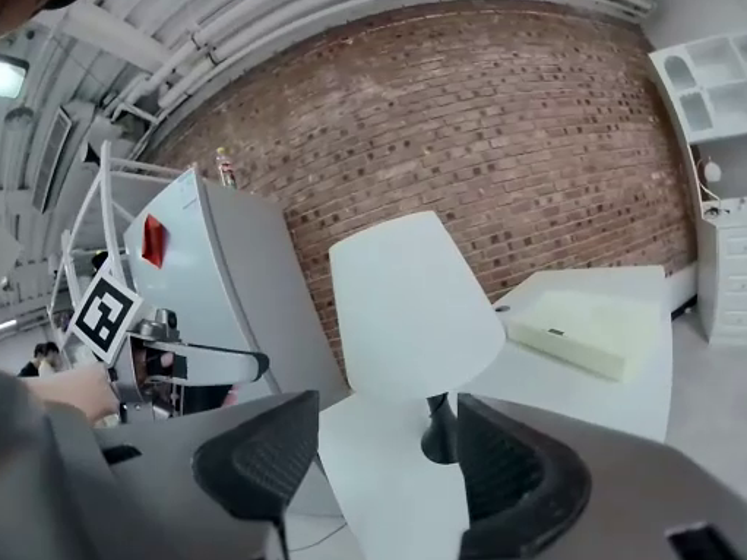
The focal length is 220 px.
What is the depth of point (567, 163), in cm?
90.3
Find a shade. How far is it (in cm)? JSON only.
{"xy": [418, 323], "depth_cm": 20.9}
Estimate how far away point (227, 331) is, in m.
0.59
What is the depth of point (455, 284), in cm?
22.0
